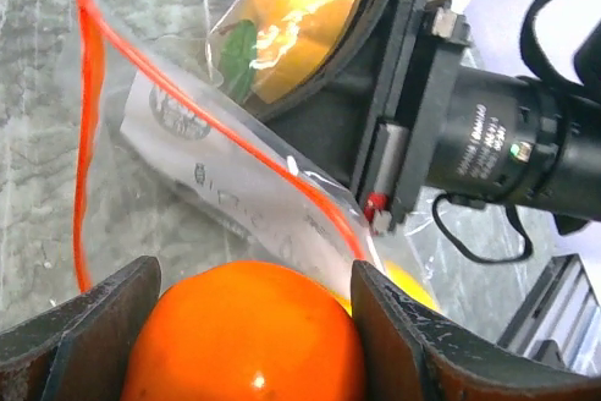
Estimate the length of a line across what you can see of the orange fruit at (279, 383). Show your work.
Actual size ≈ 5.3 cm
Opposite edges: (125, 383), (364, 383)
Size in the image = 364 - 125 = 239 px
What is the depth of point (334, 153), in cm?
20.7
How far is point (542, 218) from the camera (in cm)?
57.5
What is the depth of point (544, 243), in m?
0.558
